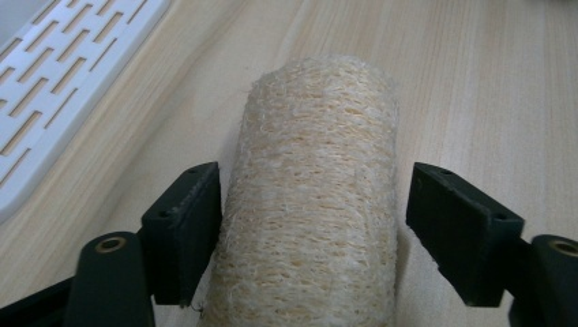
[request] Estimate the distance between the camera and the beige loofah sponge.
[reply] 2.4 in.
